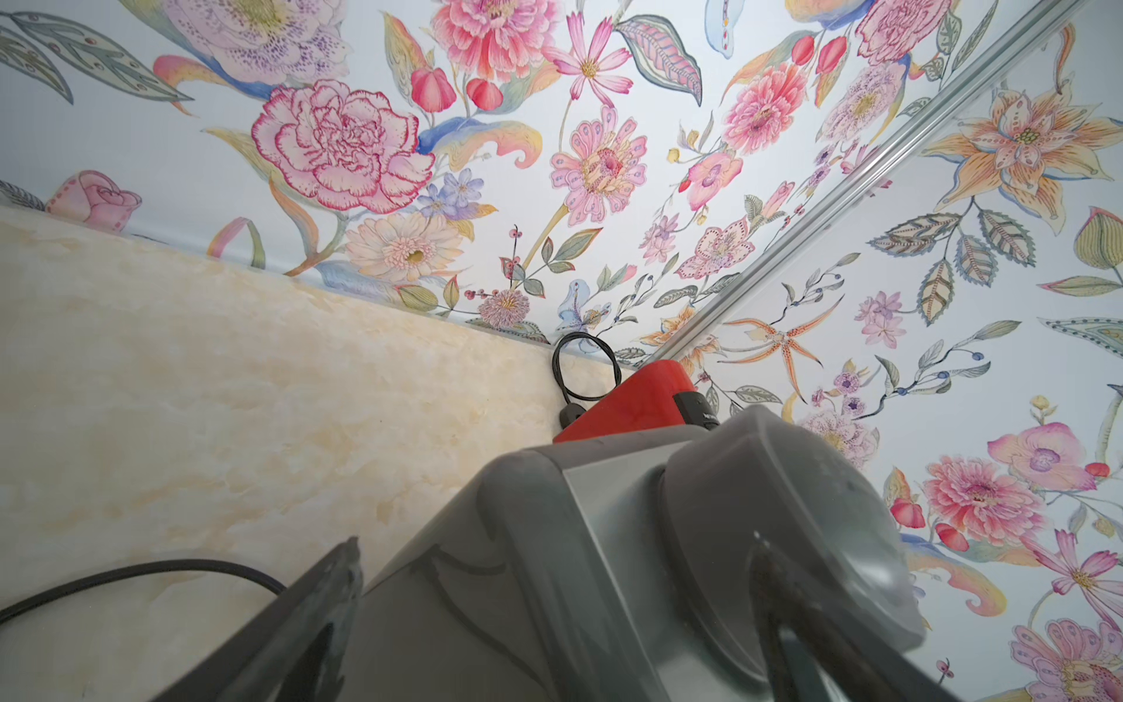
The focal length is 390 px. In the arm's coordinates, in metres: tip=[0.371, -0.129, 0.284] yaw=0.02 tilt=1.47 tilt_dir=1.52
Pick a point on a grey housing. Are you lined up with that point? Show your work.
Grey housing: at (547, 578)
Spot straight below the gripper: (534, 581)
Gap right in the picture ≈ 0.002 m
Gap up in the picture ≈ 0.002 m
Picture right, in the arm's axes = (cos(yaw), sin(yaw)) = (cos(0.02), sin(0.02)) = (1.000, 0.020)
Picture up, in the arm's axes = (-sin(yaw), cos(yaw)) = (-0.020, 1.000)
Move = gap right × picture right + gap up × picture up = 0.002 × (1.000, 0.020) + 0.002 × (-0.020, 1.000) = (0.002, 0.002) m
New position = tip + move = (0.371, -0.129) + (0.002, 0.002) = (0.373, -0.127) m
Distance to move = √(0.002² + 0.002²) = 0.003 m
Lined up (within 0.02 m)? 0.003 < 0.02, so yes
